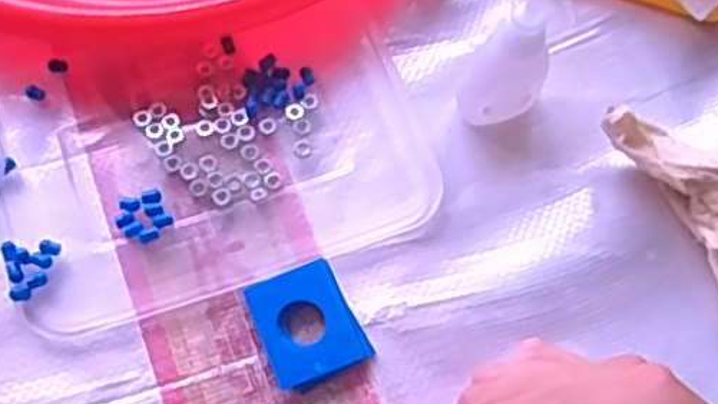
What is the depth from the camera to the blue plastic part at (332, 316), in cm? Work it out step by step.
Edge pixels: (280, 273), (329, 378)
Physical span across the line of sight ≈ 4.3 cm
Span in the image = sqrt((329 - 280)^2 + (378 - 273)^2) = 116 px
Focal length ≈ 940 px
Depth = focal length * physical span / span in the image = 940 * 4.3 / 116 = 34.8 cm
